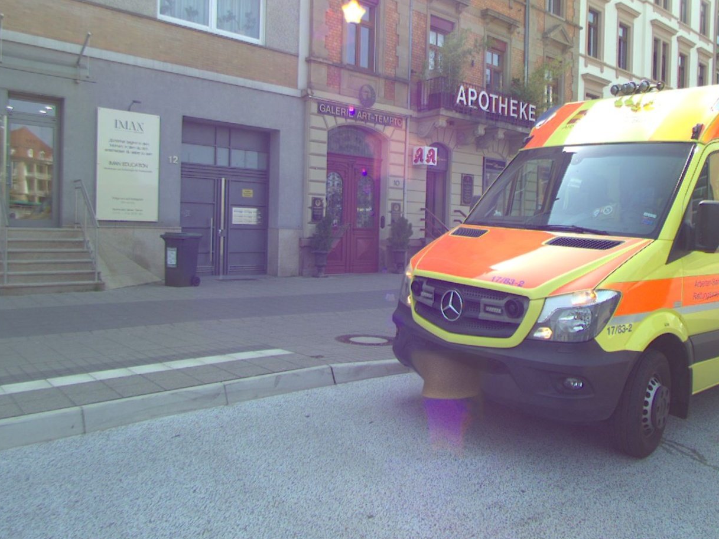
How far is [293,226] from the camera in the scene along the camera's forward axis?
14952mm

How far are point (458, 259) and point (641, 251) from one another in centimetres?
120

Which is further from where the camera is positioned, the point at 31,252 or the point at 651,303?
the point at 31,252

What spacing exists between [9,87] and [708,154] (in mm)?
11452

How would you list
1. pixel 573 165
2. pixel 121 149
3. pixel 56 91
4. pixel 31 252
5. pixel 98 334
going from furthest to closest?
pixel 121 149 → pixel 56 91 → pixel 31 252 → pixel 98 334 → pixel 573 165

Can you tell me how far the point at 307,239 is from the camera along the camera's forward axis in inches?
590

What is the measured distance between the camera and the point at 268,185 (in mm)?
14999

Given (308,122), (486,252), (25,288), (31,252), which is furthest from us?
(308,122)

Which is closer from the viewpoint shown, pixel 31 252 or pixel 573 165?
pixel 573 165

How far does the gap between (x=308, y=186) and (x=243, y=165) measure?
1.70 metres

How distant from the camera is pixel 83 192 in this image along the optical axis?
11721 mm

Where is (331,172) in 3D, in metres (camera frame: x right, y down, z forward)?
(-0.75, -2.52, 15.76)

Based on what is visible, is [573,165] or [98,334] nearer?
[573,165]

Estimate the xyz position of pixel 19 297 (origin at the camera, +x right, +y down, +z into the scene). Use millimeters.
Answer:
(-5218, 401, 9194)

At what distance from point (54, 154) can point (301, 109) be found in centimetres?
583

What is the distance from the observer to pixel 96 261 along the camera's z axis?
1083 cm

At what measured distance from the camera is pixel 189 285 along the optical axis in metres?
11.7

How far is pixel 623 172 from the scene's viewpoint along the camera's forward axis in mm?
5671

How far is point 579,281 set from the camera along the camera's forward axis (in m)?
3.56

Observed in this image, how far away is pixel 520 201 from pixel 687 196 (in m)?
1.18

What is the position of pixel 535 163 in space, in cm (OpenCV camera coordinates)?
(154, -89, 506)

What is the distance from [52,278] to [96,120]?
11.3 feet

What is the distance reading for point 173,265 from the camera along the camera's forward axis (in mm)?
11737
